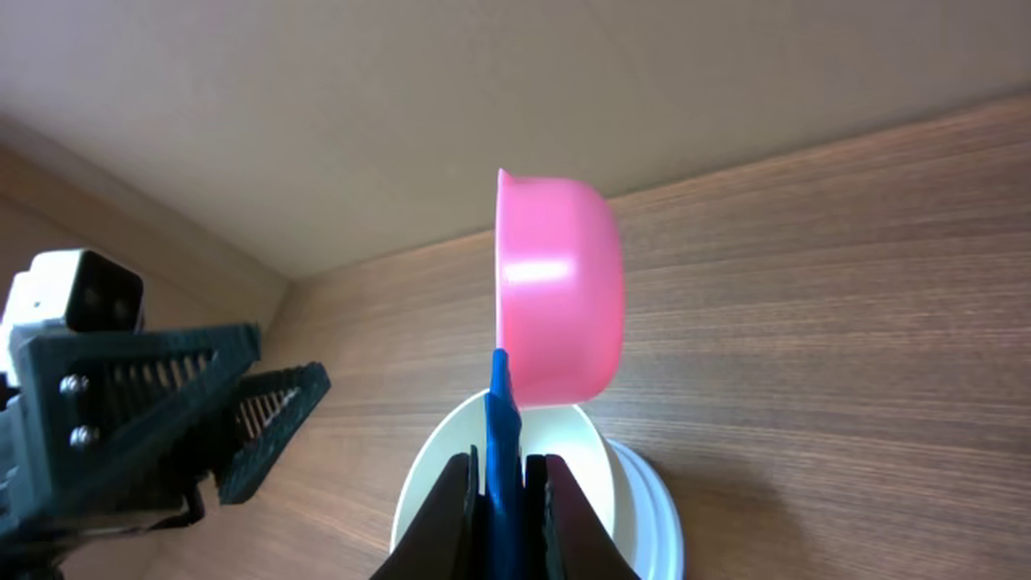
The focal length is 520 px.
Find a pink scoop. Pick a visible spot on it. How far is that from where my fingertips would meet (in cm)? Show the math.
Where the fingertips would meet: at (509, 480), depth ~ 9.5 cm
Pink scoop: at (556, 234), depth ~ 13.0 cm
Forward = object depth - fingertip depth = 13.0 - 9.5 = 3.5 cm
Right of the fingertips ~ 1.2 cm
Down from the fingertips ~ -4.8 cm
Distance = sqrt(forward**2 + right**2 + down**2) = sqrt(3.5**2 + 1.2**2 + (-4.8)**2) = 6.1 cm
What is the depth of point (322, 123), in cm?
57.2
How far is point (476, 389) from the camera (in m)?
0.53
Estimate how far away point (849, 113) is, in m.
0.39
